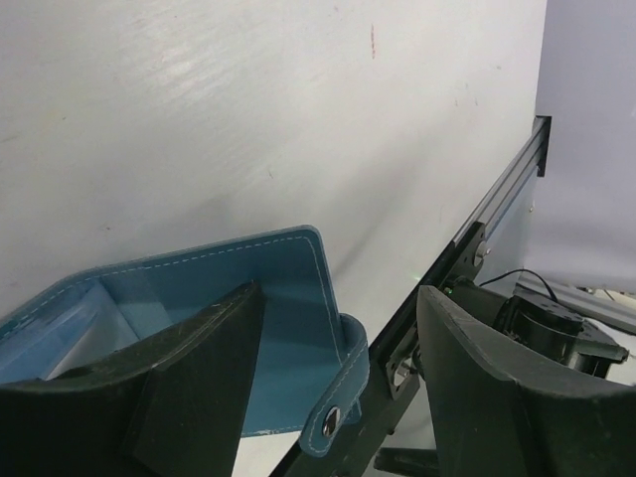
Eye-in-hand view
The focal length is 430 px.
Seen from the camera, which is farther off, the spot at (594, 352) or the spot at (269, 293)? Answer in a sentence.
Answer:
Comparing the spot at (594, 352) with the spot at (269, 293), the object at greater depth is the spot at (594, 352).
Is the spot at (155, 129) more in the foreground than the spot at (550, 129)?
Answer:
yes
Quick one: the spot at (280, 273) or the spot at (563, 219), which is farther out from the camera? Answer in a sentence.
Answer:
Comparing how far the spot at (563, 219) and the spot at (280, 273) are from the camera, the farther is the spot at (563, 219).
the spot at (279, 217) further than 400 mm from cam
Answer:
no
